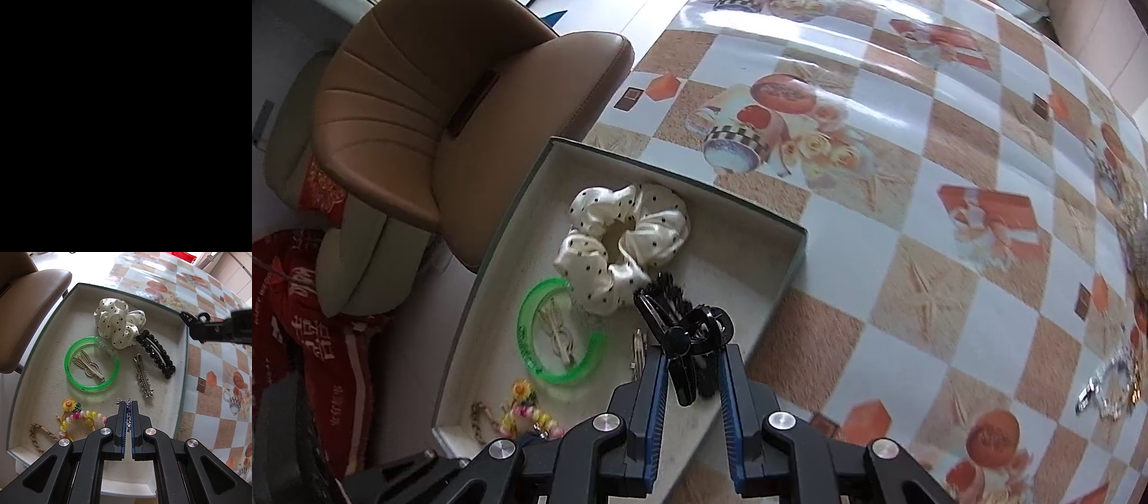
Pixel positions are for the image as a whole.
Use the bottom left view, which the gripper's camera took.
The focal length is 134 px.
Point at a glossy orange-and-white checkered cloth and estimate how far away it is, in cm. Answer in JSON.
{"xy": [214, 374], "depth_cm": 22.8}
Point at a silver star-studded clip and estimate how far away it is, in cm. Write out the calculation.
Location: (143, 377)
Endpoints: (135, 356), (150, 397)
Span in pixels = √((150 − 135)² + (397 − 356)²) = 44 px
True span ≈ 6.3 cm
Depth = focal length × true span / span in pixels = 134 × 6.3 / 44 = 19.2 cm
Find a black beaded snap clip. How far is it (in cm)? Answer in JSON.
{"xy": [157, 352], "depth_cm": 19.0}
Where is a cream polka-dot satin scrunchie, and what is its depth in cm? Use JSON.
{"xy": [117, 320], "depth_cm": 14.8}
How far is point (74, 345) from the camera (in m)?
0.173
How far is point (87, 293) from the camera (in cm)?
20.2
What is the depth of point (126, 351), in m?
0.199
